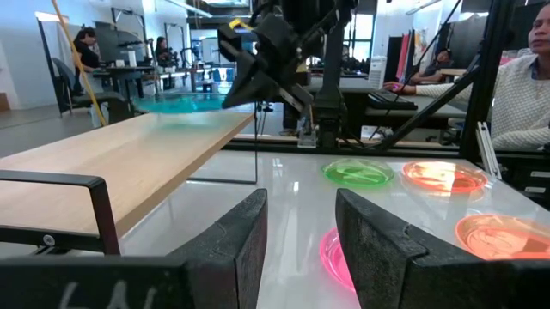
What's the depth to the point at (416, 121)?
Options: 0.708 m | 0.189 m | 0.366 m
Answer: 0.708 m
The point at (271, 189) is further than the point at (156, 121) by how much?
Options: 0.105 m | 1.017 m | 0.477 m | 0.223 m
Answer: 0.105 m
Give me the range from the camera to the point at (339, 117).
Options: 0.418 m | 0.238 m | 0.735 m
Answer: 0.735 m
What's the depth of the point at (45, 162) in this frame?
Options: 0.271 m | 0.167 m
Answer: 0.271 m
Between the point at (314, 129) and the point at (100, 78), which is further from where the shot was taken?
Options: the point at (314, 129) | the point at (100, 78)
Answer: the point at (100, 78)
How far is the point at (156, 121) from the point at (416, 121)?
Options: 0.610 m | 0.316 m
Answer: 0.610 m
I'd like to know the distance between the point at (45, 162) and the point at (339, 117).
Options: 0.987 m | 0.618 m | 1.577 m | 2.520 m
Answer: 0.618 m
